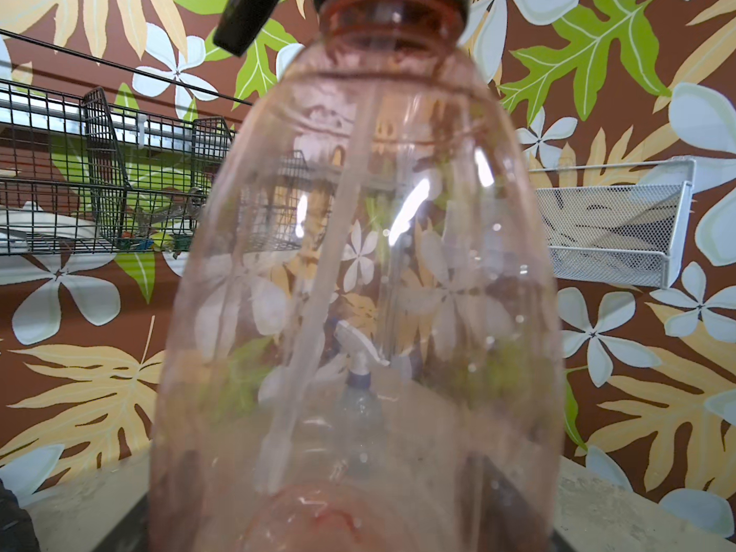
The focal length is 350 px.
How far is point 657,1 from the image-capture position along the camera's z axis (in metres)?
0.511

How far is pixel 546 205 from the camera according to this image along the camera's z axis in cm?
61.7

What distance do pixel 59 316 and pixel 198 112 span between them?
28.5 centimetres

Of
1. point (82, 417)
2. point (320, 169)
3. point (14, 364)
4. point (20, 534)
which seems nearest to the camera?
point (320, 169)

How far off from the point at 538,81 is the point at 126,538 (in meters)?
0.728

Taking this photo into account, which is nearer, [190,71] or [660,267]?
[190,71]

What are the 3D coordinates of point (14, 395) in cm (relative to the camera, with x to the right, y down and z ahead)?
(-39.2, 12.4, 35.1)

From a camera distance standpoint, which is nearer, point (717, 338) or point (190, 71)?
point (190, 71)

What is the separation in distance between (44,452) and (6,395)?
83 mm

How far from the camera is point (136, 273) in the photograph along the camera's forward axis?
0.423 metres

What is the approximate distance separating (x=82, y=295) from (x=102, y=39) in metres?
0.266

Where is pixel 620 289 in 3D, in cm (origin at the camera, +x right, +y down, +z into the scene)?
(37.4, 1.9, 56.8)

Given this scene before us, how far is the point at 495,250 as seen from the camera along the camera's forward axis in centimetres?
7.1

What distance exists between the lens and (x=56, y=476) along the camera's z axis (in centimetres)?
39.5

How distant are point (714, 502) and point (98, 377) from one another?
32.73 inches

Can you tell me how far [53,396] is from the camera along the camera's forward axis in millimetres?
379

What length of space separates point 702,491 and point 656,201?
0.380 m

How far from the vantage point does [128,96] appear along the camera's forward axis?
375 mm

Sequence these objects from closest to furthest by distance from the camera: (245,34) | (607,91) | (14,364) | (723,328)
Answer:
(245,34) < (14,364) < (723,328) < (607,91)

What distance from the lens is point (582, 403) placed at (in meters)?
0.617

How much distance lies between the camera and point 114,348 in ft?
1.377

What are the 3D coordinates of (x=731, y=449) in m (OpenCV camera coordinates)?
(0.471, 0.213, 0.511)
